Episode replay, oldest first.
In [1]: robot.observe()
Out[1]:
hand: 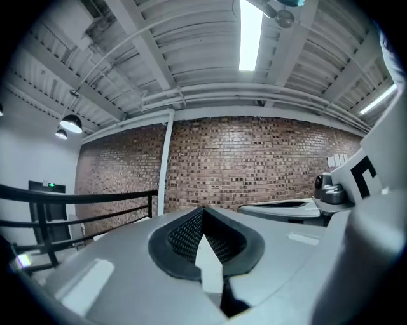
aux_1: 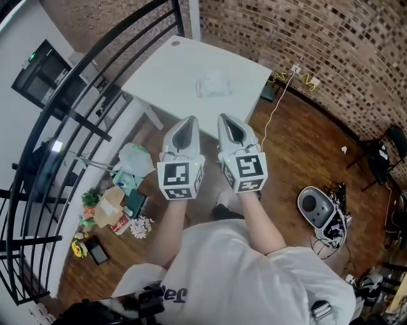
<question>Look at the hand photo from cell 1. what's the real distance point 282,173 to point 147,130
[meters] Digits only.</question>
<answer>2.74</answer>
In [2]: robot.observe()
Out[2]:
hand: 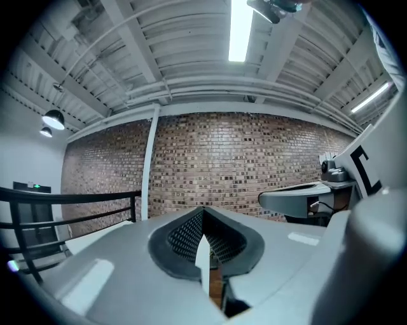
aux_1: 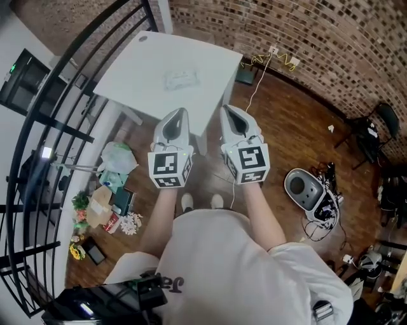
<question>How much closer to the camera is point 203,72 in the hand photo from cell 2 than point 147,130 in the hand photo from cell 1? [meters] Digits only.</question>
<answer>0.61</answer>
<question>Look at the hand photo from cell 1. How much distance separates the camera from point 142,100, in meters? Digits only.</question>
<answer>1.45</answer>
